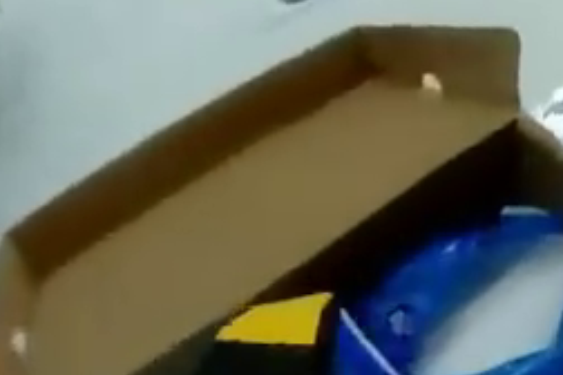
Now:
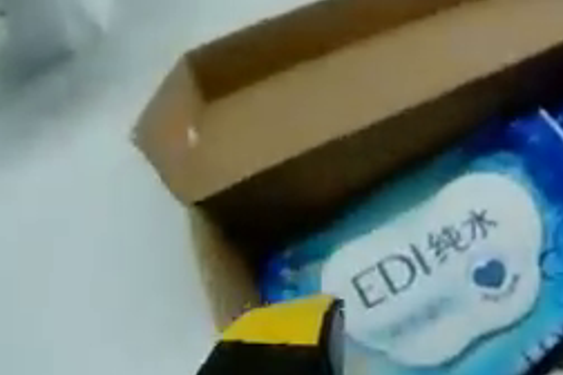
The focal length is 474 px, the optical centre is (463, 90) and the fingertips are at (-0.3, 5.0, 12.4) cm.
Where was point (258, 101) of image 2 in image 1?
[85, 283]
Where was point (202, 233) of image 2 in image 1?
out of view
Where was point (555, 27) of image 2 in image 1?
[368, 189]
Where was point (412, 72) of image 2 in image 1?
[223, 252]
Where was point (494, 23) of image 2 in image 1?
[312, 160]
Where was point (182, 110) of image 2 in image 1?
[7, 313]
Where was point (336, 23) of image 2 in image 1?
[151, 175]
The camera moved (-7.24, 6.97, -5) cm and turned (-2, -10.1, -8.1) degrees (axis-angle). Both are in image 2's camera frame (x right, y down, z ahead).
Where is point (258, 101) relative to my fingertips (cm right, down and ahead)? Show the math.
Same point in image 1: (85, 283)
Lens distortion: too large to triangulate
Estimated depth ≈ 27.3 cm
Right of the camera ≈ -12.7 cm
Down from the camera ≈ 0.7 cm
From the fingertips = (right, down, depth) − fingertips = (-12.7, 0.7, 27.3) − (-0.3, 5.0, 12.4) = (-12.4, -4.3, 14.9) cm
Between the fingers? no
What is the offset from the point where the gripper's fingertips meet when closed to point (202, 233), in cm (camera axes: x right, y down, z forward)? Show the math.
Same point in image 1: out of view, so can't triangulate
Estimated depth ≈ 16.5 cm
Right of the camera ≈ -10.6 cm
Down from the camera ≈ 5.8 cm
From the fingertips = (right, down, depth) − fingertips = (-10.6, 5.8, 16.5) − (-0.3, 5.0, 12.4) = (-10.3, 0.8, 4.1) cm
Between the fingers? no
